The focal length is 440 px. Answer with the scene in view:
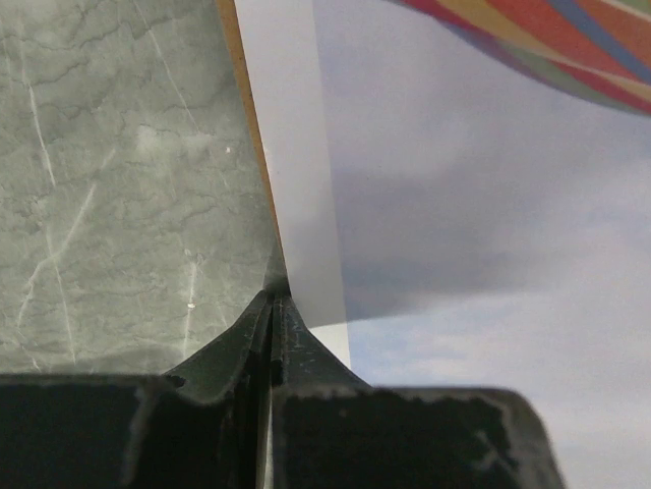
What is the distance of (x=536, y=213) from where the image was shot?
11.6cm

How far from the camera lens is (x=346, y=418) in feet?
0.10

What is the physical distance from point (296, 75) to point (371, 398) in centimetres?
8.7

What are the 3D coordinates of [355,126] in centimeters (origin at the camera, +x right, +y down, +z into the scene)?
(0.7, -2.9, 10.8)

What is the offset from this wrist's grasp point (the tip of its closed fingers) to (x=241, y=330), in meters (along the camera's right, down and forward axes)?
(-0.003, 0.002, -0.046)

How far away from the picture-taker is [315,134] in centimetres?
11.1

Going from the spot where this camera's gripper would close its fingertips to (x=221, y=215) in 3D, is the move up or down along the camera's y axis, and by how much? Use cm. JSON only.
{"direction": "up", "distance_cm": 2.7}

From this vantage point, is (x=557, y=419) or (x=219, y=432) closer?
(x=219, y=432)

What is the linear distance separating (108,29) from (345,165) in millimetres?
68

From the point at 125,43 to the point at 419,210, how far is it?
0.09 m

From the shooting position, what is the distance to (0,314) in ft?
0.58

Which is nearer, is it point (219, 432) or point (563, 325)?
point (219, 432)

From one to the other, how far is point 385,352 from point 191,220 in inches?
3.08

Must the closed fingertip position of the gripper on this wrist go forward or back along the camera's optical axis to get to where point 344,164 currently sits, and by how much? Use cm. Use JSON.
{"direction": "back", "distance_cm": 3.4}

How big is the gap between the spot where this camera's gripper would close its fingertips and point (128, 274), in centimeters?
5.5

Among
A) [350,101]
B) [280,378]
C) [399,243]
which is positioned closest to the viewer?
[280,378]

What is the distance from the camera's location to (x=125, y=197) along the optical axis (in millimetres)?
134

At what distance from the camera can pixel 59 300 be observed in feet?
0.55

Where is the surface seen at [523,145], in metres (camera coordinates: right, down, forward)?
(0.046, -0.023, 0.107)

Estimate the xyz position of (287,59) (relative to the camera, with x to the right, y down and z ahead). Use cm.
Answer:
(-0.9, -4.3, 10.1)

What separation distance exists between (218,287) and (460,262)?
0.08 meters

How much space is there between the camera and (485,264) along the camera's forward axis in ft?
0.42

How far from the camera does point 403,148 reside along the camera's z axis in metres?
0.11

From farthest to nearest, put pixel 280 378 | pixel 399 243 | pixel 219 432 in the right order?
pixel 399 243 → pixel 280 378 → pixel 219 432

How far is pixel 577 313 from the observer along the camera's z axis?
13.3cm

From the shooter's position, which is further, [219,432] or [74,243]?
[74,243]

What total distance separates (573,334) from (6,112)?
0.18 m
